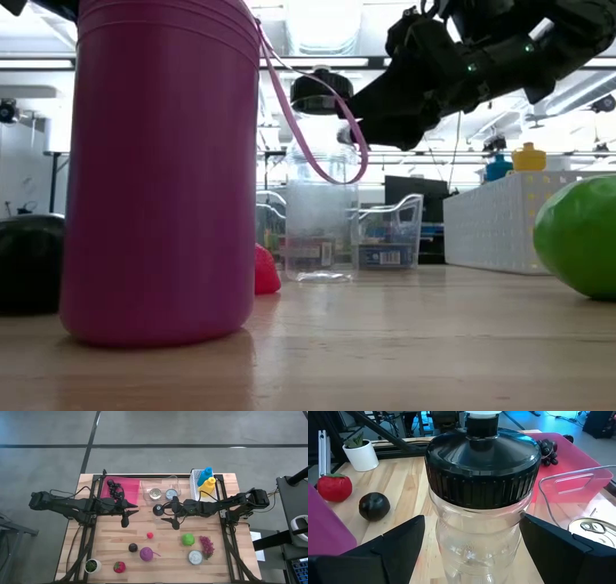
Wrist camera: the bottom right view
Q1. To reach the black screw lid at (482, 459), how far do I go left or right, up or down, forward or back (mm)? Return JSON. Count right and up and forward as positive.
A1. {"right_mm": 0, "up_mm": 45, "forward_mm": -17}

